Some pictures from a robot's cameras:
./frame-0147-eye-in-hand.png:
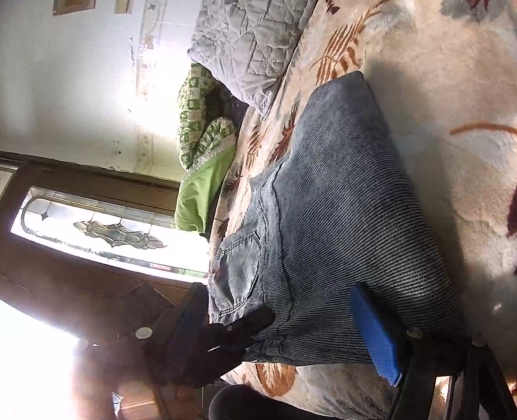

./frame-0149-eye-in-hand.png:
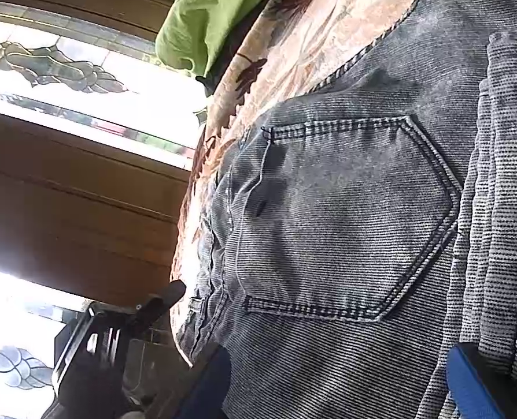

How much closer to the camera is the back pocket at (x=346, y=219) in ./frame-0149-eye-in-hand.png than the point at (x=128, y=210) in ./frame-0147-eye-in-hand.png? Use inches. 41.6in
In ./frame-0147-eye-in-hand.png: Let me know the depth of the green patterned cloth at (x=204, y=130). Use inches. 30.1in
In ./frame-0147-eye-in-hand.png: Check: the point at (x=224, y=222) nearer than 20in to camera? no
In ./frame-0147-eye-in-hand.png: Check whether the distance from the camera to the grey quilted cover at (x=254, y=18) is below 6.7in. no
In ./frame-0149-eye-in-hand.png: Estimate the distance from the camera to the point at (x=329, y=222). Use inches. 6.7in
